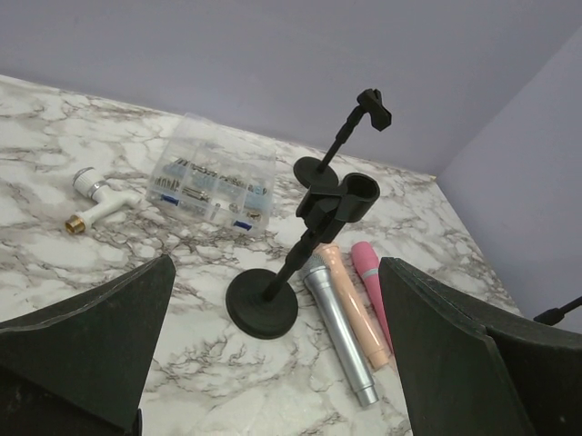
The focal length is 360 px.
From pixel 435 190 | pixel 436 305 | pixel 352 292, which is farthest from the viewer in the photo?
pixel 435 190

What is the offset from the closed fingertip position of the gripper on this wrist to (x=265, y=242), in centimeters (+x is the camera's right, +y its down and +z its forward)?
(-4.1, 1.7, 46.2)

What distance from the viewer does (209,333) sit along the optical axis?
464 millimetres

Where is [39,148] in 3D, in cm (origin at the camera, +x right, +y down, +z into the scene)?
(-38.5, -11.2, 53.3)

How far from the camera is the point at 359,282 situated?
2.117ft

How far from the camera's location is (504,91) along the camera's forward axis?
2.963ft

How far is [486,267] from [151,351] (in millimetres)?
926

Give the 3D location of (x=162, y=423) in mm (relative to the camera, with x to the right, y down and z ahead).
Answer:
(-140, 215, 376)

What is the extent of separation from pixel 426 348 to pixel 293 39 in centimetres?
69.8

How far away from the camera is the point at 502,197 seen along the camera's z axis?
0.926m

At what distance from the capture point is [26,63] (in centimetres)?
60.2

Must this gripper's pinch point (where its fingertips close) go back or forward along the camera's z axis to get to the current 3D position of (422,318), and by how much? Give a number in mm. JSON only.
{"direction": "back", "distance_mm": 47}

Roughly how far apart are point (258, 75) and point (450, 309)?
71.5 centimetres

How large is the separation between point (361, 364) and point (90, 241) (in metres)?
0.409

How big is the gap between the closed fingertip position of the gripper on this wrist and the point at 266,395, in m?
0.357

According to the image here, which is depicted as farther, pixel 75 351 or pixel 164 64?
pixel 164 64

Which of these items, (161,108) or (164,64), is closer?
(164,64)

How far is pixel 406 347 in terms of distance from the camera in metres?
0.115

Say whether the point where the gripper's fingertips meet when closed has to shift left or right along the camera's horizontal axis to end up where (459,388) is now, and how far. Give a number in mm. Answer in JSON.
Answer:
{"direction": "right", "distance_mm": 44}

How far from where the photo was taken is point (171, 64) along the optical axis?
0.663m

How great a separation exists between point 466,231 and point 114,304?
1000mm

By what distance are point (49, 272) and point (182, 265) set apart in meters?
0.160

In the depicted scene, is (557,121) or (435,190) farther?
(435,190)

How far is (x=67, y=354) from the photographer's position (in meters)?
0.079

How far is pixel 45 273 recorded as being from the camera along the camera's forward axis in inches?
16.62

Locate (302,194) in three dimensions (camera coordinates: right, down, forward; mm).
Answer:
(19, -57, 743)

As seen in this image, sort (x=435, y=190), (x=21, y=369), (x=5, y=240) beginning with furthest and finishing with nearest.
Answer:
(x=435, y=190), (x=5, y=240), (x=21, y=369)
